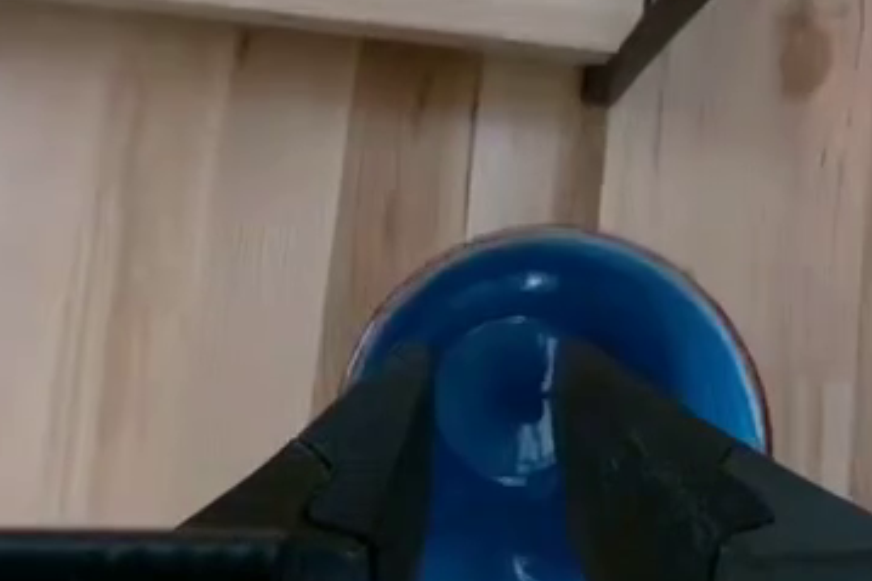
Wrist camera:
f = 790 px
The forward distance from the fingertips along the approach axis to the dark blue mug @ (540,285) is 0.059 m.
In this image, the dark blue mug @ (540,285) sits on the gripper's right.
